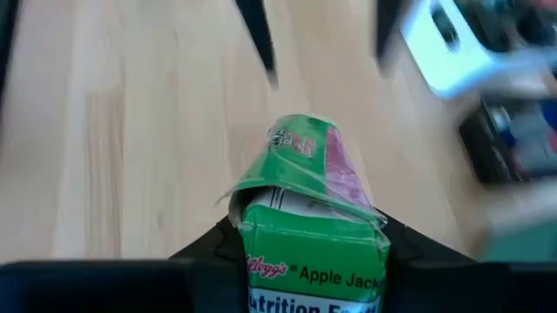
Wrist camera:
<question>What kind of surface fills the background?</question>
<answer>A light wood surface</answer>
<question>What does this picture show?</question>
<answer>A gripper is holding a green Kellogg's Apple Jacks package above a light wooden surface, with some blurry objects off to the right.</answer>
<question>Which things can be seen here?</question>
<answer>Green Apple Jacks package, black gripper parts, blurry white object, blurry dark object, teal object</answer>
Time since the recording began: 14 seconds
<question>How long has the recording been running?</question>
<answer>The recording has been running for 14 seconds.</answer>
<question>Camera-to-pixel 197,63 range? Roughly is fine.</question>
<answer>12 in</answer>
